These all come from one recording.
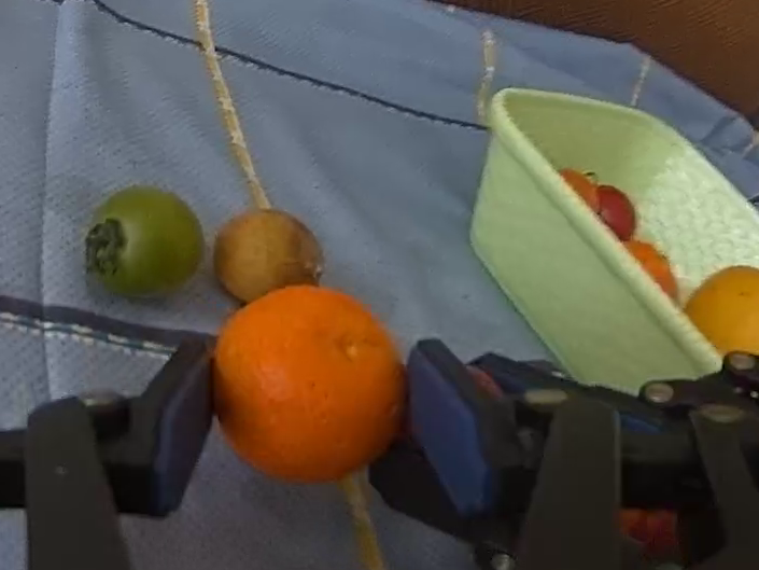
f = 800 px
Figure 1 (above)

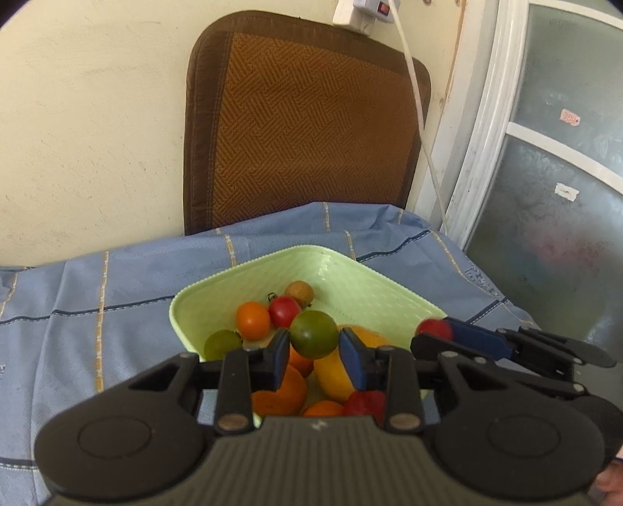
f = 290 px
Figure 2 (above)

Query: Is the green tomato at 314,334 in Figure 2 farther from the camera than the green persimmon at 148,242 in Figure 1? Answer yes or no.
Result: no
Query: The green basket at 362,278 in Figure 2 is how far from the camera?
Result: 27.1 centimetres
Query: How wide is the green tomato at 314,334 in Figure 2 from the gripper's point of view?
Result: 2.6 centimetres
